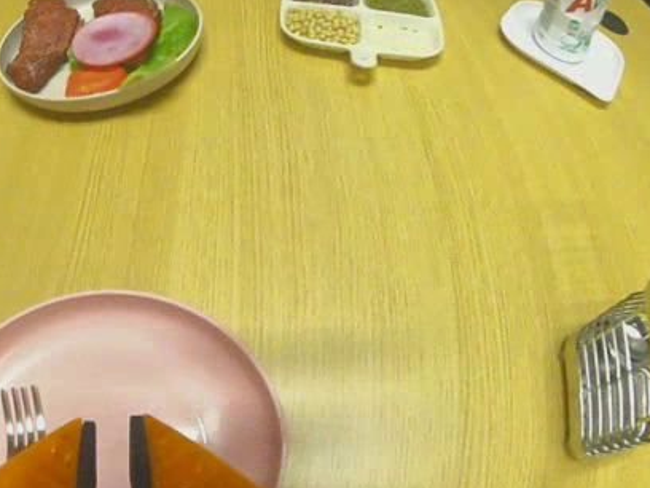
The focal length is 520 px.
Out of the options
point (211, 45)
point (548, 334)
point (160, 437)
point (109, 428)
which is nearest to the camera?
point (160, 437)

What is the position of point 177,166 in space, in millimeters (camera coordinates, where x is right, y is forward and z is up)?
(-105, 364, 65)

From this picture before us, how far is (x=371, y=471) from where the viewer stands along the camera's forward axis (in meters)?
0.267

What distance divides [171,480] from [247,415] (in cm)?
16.3

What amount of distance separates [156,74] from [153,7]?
14.1cm

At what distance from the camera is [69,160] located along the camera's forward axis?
35.8 centimetres

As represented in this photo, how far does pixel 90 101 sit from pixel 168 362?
0.243m

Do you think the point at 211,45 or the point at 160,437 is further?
the point at 211,45

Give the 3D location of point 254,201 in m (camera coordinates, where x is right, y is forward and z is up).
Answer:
(-0.048, 0.355, 0.033)

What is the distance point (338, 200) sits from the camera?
1.195 feet

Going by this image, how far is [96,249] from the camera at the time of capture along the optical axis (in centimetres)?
31.8

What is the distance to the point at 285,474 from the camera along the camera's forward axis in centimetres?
26.0

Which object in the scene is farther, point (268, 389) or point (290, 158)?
point (290, 158)

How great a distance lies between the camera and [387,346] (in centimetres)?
30.9

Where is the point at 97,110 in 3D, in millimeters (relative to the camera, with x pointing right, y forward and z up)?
(-182, 390, 129)

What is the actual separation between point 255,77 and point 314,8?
0.125 meters

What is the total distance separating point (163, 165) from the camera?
14.34 inches

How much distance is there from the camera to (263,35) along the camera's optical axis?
0.464 m

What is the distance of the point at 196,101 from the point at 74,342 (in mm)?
246

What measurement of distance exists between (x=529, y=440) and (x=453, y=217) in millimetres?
179

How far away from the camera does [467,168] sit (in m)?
0.394

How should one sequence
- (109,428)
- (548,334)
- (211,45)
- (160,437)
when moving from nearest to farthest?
(160,437) → (109,428) → (548,334) → (211,45)

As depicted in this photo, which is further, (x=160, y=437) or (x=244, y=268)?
(x=244, y=268)
